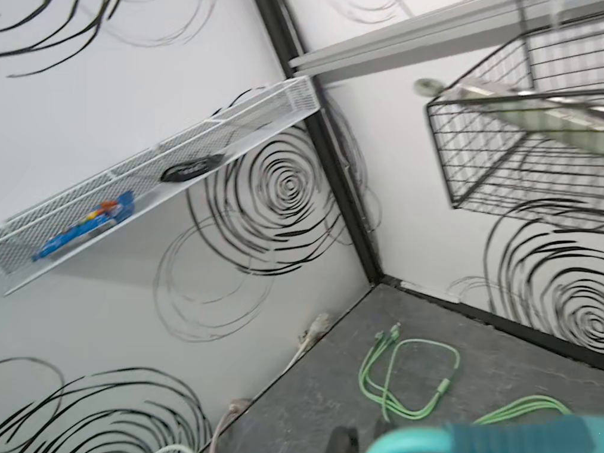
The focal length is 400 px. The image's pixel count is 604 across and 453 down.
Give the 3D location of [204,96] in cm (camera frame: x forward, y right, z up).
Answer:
(64.8, -14.5, 19.0)

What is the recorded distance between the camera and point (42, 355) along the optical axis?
0.59 meters

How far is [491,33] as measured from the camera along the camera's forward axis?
38.9 centimetres

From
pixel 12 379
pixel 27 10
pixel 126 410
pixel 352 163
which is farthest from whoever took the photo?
pixel 352 163

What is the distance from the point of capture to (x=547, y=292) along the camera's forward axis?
1.714 ft

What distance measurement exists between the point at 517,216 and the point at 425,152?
16.5cm

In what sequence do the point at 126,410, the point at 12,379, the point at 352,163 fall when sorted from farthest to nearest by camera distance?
the point at 352,163 > the point at 126,410 > the point at 12,379

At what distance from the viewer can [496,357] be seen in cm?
53.1

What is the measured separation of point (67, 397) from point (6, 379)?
0.246 ft

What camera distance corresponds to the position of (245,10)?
0.66m

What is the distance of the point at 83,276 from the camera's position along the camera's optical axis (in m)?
0.60

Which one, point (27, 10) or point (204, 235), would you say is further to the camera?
point (204, 235)

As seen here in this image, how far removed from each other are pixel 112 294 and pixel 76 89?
266 mm

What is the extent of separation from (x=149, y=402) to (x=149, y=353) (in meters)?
0.07

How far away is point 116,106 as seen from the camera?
1.945 ft

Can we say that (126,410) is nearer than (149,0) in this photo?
No

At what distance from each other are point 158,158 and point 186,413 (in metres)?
0.40

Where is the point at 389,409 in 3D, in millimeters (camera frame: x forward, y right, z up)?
(545, 124, -236)

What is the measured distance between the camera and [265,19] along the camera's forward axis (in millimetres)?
666

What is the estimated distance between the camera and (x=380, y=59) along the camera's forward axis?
0.57 metres

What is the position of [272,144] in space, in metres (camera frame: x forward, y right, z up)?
(0.711, -0.047, 0.135)

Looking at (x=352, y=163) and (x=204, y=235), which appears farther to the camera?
(x=352, y=163)

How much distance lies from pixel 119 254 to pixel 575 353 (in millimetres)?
647
